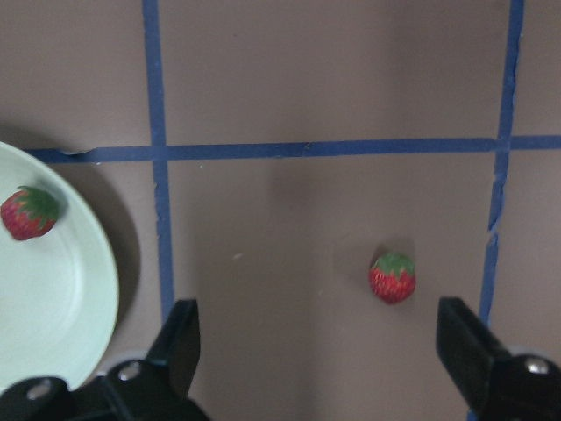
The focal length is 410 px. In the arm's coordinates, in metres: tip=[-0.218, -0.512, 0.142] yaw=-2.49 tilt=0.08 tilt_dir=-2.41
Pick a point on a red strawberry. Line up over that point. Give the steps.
Red strawberry: at (30, 210)
Spot straight below the gripper: (293, 226)
Error right in the image ≈ -0.163 m
Error up in the image ≈ 0.022 m
Image right, in the arm's axes = (cos(yaw), sin(yaw)) = (cos(-2.49), sin(-2.49)) = (-0.795, -0.606)
Image up, in the arm's axes = (-sin(yaw), cos(yaw)) = (0.606, -0.795)
Move = error right × image right + error up × image up = -0.163 × (-0.795, -0.606) + 0.022 × (0.606, -0.795) = (0.143, 0.081) m
New position = tip + move = (-0.218, -0.512) + (0.143, 0.081) = (-0.075, -0.431) m
Distance to move = √(0.143² + 0.081²) = 0.164 m
Lined up before moving (within 0.02 m)? 0.164 ≥ 0.02, so no
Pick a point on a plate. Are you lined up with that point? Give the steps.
Plate: at (59, 284)
Spot straight below the gripper: (293, 226)
Error right in the image ≈ -0.163 m
Error up in the image ≈ -0.034 m
Image right, in the arm's axes = (cos(yaw), sin(yaw)) = (cos(-2.49), sin(-2.49)) = (-0.795, -0.606)
Image up, in the arm's axes = (-sin(yaw), cos(yaw)) = (0.606, -0.795)
Move = error right × image right + error up × image up = -0.163 × (-0.795, -0.606) + (-0.034) × (0.606, -0.795) = (0.109, 0.126) m
New position = tip + move = (-0.218, -0.512) + (0.109, 0.126) = (-0.109, -0.386) m
Distance to move = √(0.109² + 0.126²) = 0.167 m
Lined up (within 0.02 m)? 0.167 ≥ 0.02, so no
